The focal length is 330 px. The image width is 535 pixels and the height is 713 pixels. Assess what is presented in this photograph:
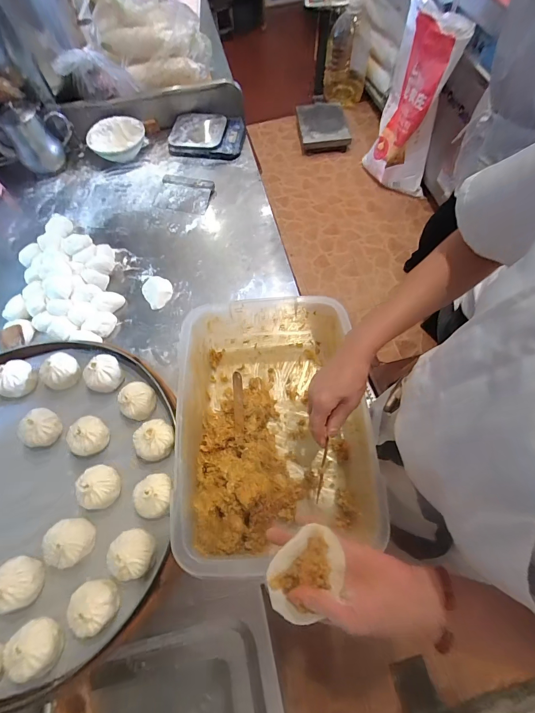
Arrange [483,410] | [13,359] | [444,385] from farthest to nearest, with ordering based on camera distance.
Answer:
[13,359], [444,385], [483,410]

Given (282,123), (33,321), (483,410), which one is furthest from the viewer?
(282,123)

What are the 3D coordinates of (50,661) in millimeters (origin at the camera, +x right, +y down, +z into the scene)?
(-270, 380, 413)

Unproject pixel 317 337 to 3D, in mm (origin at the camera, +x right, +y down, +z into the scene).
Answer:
(100, -37, 659)

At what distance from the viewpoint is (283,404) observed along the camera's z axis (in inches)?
24.69

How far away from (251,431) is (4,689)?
1.481 feet

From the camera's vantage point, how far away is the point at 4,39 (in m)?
0.79

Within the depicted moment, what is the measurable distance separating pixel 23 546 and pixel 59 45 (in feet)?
3.79

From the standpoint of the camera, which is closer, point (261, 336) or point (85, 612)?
point (85, 612)

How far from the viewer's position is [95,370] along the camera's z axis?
1.791 ft

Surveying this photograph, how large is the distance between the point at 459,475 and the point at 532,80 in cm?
103.3

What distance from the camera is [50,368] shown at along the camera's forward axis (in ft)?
1.85

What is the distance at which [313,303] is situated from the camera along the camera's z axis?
22.57 inches

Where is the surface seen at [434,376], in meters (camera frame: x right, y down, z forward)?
(0.161, 0.019, 0.320)

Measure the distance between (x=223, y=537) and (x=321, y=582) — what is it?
6.39 inches

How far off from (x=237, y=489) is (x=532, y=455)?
34.1 cm

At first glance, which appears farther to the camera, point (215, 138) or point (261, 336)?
point (215, 138)

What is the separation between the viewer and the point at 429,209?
193.2cm

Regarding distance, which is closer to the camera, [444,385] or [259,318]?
[444,385]

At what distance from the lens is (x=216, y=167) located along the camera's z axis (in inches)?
36.37

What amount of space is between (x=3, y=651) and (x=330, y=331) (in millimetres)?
640

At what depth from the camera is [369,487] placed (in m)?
0.48

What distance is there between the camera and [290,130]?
2.15 meters
